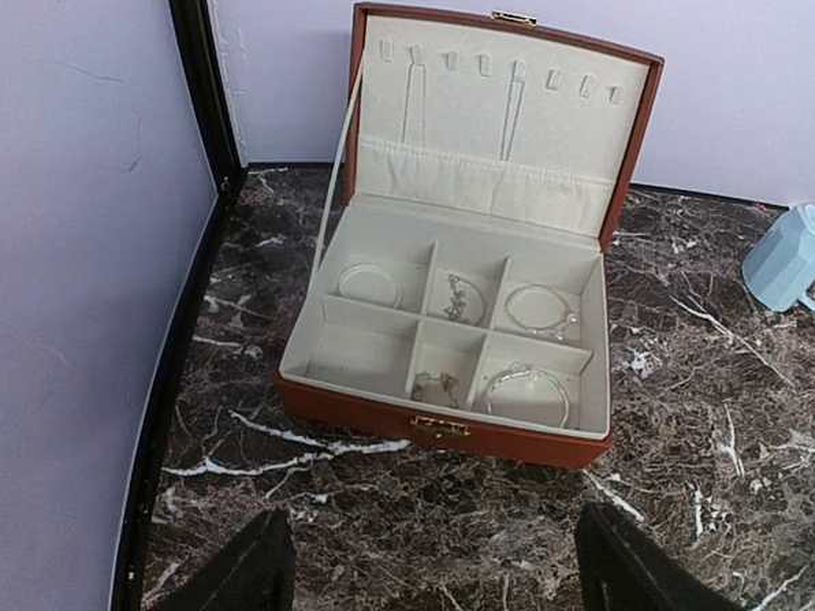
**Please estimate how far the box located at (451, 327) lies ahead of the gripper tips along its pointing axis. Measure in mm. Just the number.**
251

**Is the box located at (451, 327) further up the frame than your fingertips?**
yes

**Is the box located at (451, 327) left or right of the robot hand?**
right

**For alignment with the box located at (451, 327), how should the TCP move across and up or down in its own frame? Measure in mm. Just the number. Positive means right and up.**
[16, -88]

